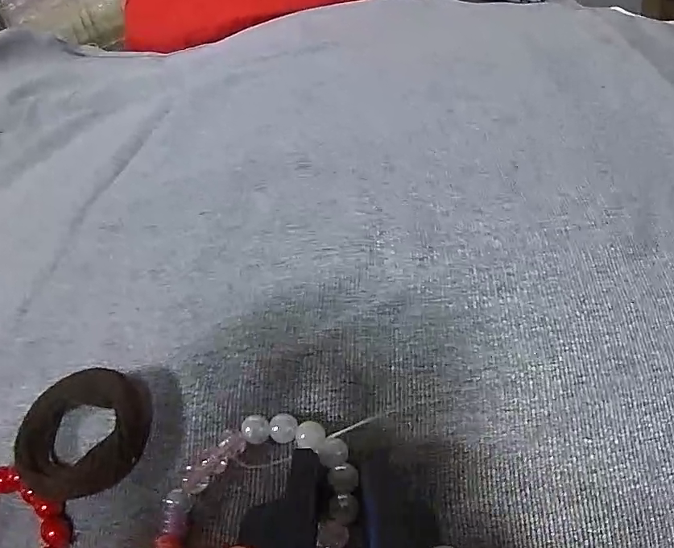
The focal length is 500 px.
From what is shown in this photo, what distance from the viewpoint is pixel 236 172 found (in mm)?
233

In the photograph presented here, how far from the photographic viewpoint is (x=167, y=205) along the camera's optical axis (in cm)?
22.6

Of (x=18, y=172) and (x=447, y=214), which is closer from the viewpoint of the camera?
(x=447, y=214)

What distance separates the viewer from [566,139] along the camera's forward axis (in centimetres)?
20.1

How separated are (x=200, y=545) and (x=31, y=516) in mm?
65

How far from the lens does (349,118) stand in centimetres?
24.9

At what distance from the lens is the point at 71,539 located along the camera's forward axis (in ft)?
0.377

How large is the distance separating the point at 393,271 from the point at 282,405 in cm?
5.8

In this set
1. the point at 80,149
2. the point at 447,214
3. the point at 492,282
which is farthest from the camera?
the point at 80,149

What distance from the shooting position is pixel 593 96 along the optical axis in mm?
224

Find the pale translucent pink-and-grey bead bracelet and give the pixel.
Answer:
(196, 475)

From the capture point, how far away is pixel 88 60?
497 millimetres

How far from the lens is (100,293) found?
0.191 m

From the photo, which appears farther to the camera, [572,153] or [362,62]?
[362,62]

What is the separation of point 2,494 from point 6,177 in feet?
1.033

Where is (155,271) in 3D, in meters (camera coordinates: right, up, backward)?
(-0.074, 0.002, -0.192)

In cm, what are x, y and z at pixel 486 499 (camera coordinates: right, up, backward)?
(3.7, -5.4, -10.8)
